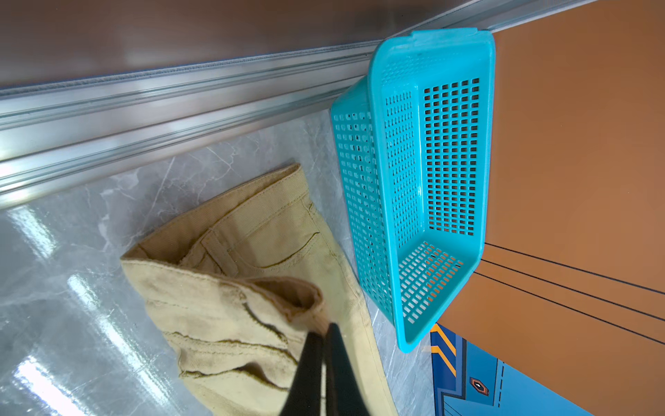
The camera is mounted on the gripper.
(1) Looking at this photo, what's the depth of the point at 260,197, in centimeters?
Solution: 25.0 cm
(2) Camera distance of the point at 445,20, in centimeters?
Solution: 31.7 cm
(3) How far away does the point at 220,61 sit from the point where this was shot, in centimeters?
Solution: 24.5 cm
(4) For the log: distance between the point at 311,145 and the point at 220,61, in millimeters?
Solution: 125 mm
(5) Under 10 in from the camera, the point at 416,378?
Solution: no
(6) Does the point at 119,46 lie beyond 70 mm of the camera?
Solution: yes
